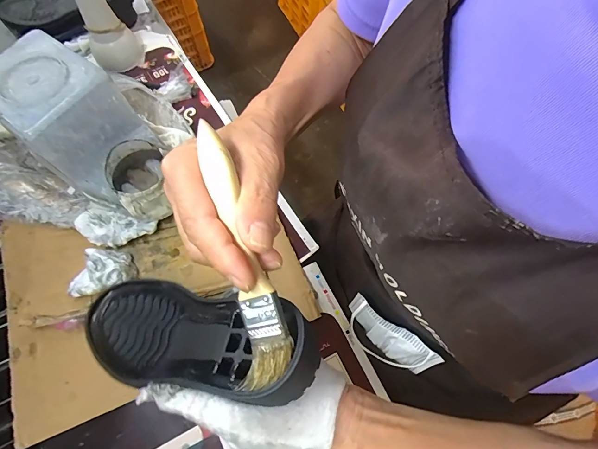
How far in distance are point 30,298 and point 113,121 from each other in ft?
0.695

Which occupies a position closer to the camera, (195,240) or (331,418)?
(195,240)

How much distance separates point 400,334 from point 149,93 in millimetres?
431

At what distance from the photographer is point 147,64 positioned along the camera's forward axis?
0.515m

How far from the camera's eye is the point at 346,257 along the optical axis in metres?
0.376

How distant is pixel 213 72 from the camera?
145.3 cm

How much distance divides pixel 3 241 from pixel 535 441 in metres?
0.562

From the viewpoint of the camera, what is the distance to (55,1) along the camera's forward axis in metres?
0.529

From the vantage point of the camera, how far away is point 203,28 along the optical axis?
139.2 cm

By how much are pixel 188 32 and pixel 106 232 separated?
1.259 m

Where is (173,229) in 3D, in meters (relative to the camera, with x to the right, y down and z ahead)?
(-0.149, 0.006, 0.398)

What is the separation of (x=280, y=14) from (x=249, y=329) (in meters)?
1.938

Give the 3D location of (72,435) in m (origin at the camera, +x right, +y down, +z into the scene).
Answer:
(-0.224, 0.209, 0.333)

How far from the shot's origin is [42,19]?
20.65 inches

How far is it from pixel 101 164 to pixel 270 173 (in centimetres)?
27.1

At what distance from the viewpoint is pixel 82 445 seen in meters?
0.331

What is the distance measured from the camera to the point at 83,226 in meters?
0.384

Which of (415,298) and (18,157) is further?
(18,157)

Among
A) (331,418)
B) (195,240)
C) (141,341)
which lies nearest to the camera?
(195,240)

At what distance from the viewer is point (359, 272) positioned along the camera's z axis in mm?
346

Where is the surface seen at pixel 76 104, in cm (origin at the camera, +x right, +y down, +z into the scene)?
(-20.9, -11.3, 31.6)

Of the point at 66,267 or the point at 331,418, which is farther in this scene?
the point at 66,267

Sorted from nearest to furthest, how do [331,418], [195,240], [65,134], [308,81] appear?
[195,240]
[331,418]
[308,81]
[65,134]
